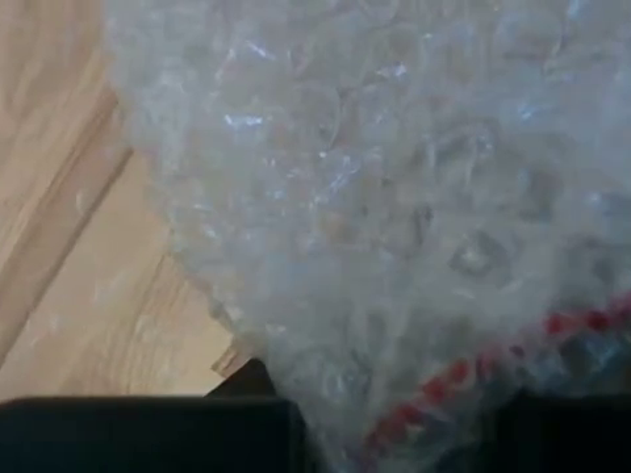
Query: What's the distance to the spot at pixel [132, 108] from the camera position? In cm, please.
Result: 13.3 centimetres.
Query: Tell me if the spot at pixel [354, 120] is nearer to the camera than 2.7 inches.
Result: No.
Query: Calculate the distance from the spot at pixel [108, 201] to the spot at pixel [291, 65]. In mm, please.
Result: 78 millimetres.
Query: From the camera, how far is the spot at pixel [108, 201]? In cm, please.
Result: 14.7 centimetres.
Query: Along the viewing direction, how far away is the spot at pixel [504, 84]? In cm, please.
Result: 12.2 centimetres.
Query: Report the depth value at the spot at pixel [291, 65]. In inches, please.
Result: 4.9 inches.
